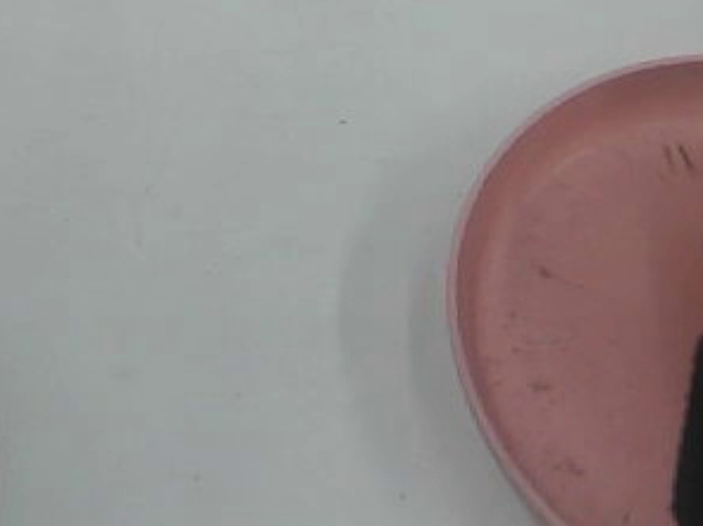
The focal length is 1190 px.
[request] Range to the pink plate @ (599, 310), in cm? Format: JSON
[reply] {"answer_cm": 40.8}
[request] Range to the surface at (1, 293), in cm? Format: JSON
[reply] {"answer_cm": 41.3}
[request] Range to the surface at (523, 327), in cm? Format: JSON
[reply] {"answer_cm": 40.3}
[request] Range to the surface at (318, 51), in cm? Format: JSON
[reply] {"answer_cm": 47.3}
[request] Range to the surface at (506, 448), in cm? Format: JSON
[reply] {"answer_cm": 36.6}
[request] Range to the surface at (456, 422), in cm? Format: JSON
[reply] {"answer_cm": 39.1}
